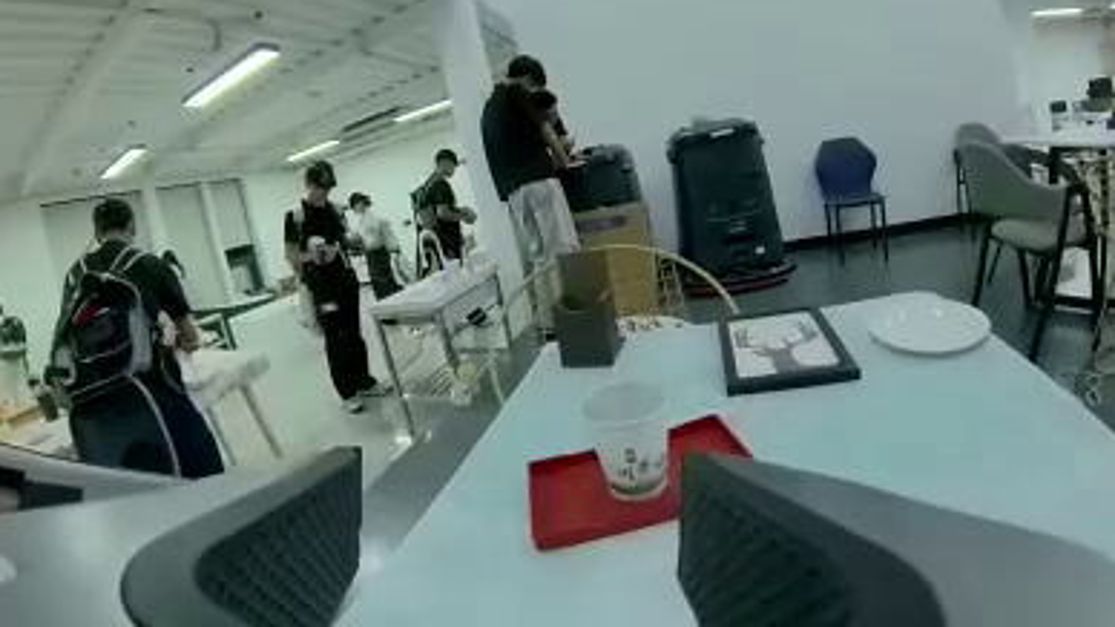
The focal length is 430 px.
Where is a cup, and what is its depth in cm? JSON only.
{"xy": [642, 470], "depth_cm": 32.0}
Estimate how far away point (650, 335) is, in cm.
66.7
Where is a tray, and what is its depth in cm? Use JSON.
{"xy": [570, 501], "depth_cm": 35.2}
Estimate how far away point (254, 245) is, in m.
4.970
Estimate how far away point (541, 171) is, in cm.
246.1
